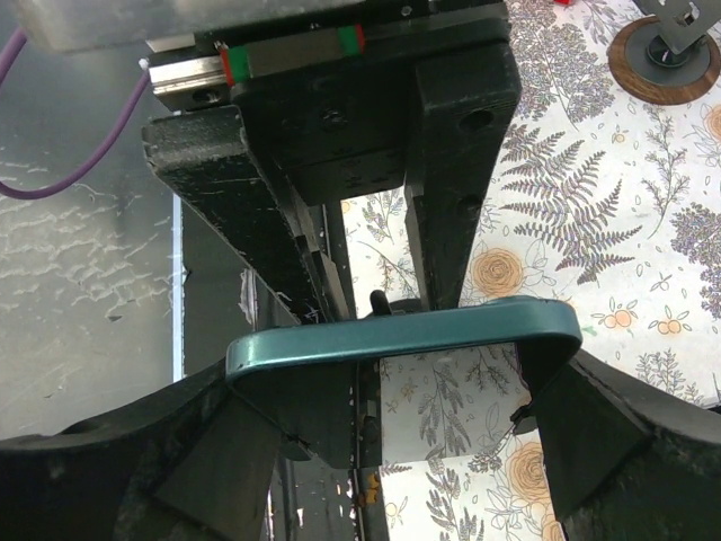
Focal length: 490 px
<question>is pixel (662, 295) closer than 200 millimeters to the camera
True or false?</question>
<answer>False</answer>
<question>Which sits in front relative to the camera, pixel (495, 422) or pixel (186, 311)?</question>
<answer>Pixel (495, 422)</answer>
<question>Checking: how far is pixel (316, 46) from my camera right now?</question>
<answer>97 millimeters</answer>
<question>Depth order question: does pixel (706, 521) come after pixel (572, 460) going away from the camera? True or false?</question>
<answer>False</answer>
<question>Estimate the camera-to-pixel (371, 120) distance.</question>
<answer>115 millimeters</answer>
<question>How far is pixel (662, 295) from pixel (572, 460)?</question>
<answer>303 millimeters</answer>
